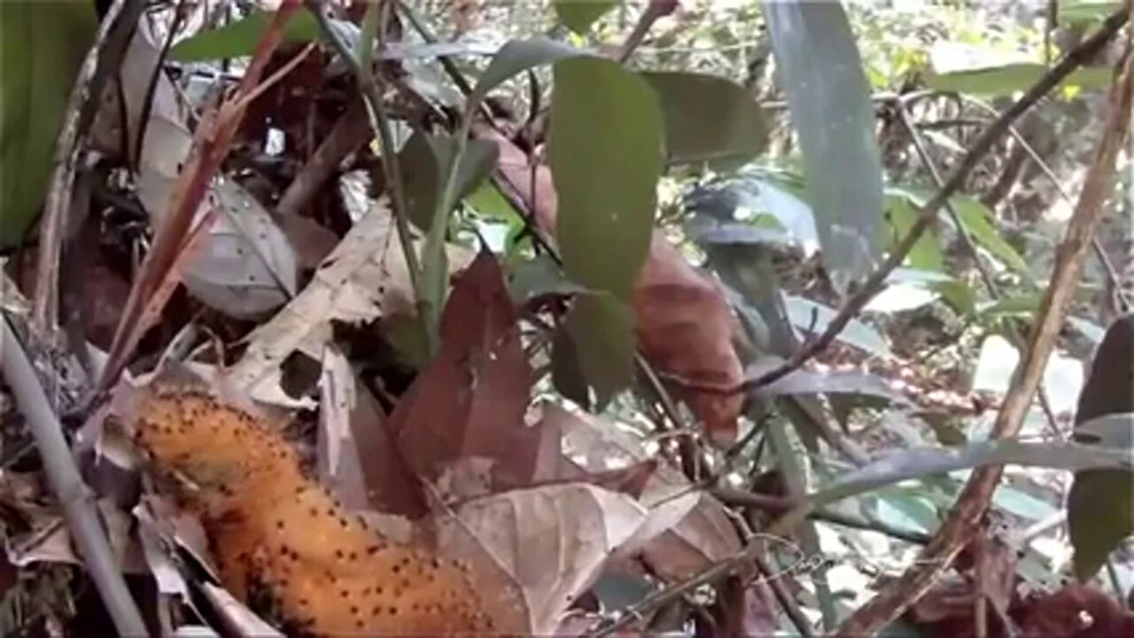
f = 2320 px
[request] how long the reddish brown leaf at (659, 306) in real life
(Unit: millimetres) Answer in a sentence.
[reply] The physical length of the reddish brown leaf at (659, 306) comes to roughly 110 mm.
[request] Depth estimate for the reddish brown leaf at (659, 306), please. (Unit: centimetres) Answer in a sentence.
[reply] The reddish brown leaf at (659, 306) lies at roughly 68.6 cm from the camera.
